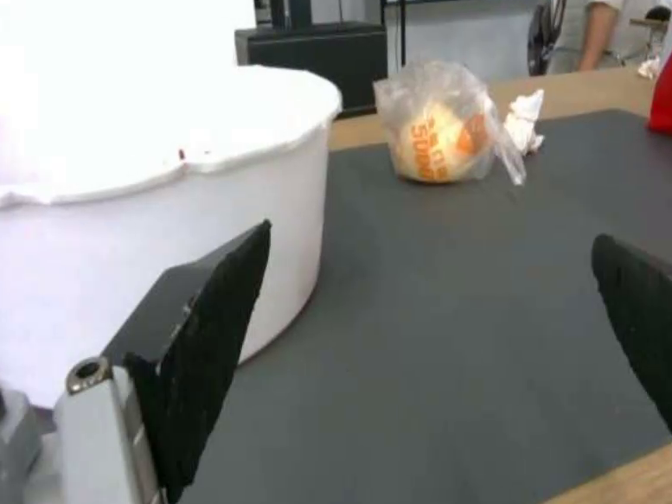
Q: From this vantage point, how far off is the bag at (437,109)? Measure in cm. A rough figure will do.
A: 37 centimetres
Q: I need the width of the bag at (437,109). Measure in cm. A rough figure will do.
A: 10 centimetres
